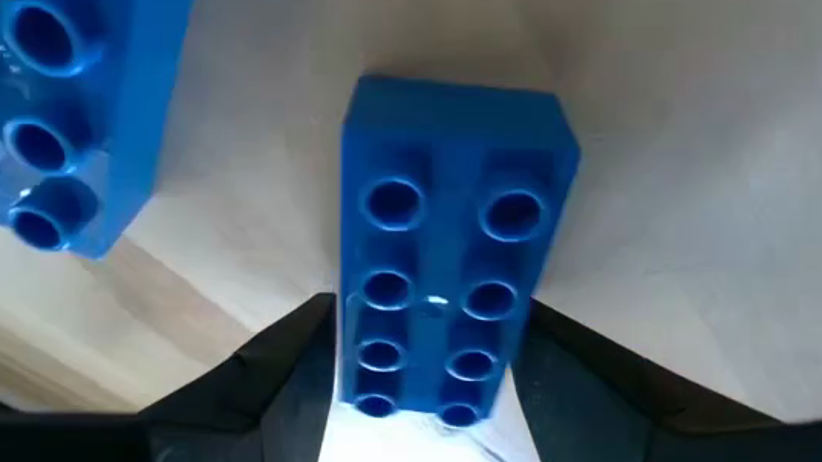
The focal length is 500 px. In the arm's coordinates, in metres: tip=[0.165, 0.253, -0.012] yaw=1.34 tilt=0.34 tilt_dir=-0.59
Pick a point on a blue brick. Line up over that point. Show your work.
Blue brick: at (452, 244)
Going straight down, the gripper lands at: (432, 318)
Offset right in the picture ≈ 0.002 m
Offset up in the picture ≈ 0.035 m
Picture right, in the arm's axes = (cos(yaw), sin(yaw)) = (cos(1.34), sin(1.34)) = (0.229, 0.973)
Picture up, in the arm's axes = (-sin(yaw), cos(yaw)) = (-0.973, 0.229)
Move = offset right × picture right + offset up × picture up = 0.002 × (0.229, 0.973) + 0.035 × (-0.973, 0.229) = (-0.034, 0.010) m
Goal = tip + move = (0.165, 0.253) + (-0.034, 0.010) = (0.131, 0.263) m
Distance to move = √((-0.034)² + 0.010²) = 0.035 m
Lined up already (within 0.02 m)? 0.035 ≥ 0.02, so no
